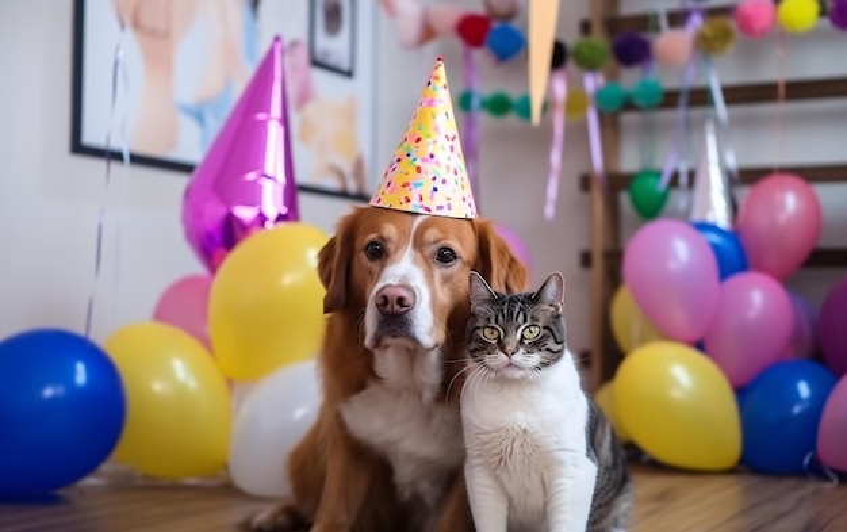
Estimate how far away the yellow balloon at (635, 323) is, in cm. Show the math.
Opposite edges: (621, 283), (668, 339)
Physical size ≈ 24.7 cm
Size in the image = √((668 − 621)² + (339 − 283)²) = 73 px
Focal length ≈ 1020 px
Distance from the camera = focal length × physical size / size in the image = 1020 × 24.7 / 73 = 345.1 cm
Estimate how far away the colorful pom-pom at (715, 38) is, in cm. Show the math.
Opposite edges: (715, 16), (715, 55)
Physical size ≈ 13.5 cm
Size in the image = 55 − 16 = 39 px
Distance from the camera = focal length × physical size / size in the image = 1020 × 13.5 / 39 = 353.1 cm
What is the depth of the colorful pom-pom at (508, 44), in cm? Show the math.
Opposite edges: (492, 26), (517, 54)
Physical size ≈ 13.9 cm
Size in the image = √((517 − 492)² + (54 − 26)²) = 38 px
Distance from the camera = focal length × physical size / size in the image = 1020 × 13.9 / 38 = 373.1 cm
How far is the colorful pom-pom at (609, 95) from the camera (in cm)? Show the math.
Opposite edges: (594, 96), (627, 96)
Physical size ≈ 12.0 cm
Size in the image = 627 − 594 = 33 px
Distance from the camera = focal length × physical size / size in the image = 1020 × 12.0 / 33 = 370.9 cm
